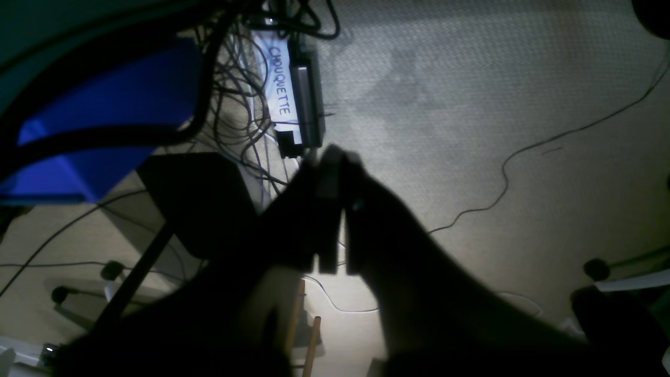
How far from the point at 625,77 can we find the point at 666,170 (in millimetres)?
341

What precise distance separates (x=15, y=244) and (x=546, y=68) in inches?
67.38

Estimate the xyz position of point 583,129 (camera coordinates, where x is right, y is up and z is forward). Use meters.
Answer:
(0.590, 0.143, 0.677)

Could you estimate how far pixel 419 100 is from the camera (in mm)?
648

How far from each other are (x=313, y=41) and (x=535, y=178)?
664mm

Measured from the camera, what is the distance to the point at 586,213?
832 mm

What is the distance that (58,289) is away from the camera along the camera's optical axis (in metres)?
1.175

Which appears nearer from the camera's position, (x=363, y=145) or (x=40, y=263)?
(x=363, y=145)

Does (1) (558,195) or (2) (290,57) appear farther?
(1) (558,195)

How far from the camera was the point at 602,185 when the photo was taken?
2.535 feet

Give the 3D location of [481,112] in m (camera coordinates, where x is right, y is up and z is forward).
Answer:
(0.338, 0.177, 0.661)

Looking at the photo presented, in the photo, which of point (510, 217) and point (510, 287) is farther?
point (510, 287)

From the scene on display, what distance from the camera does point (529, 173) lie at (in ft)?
2.478

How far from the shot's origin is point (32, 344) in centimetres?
149.0

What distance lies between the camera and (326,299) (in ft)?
3.755

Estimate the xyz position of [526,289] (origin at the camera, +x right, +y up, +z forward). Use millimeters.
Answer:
(705, -372, 1053)

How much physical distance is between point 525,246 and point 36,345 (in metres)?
2.376

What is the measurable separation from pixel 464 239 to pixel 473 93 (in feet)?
1.540

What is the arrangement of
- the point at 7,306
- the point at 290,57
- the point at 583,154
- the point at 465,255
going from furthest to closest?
the point at 7,306
the point at 465,255
the point at 583,154
the point at 290,57

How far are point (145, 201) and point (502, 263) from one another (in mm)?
1179

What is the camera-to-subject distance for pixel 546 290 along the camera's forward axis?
105.6cm

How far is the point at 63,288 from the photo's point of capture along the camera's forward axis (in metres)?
1.170

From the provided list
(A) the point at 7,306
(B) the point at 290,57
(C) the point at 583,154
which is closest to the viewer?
(B) the point at 290,57
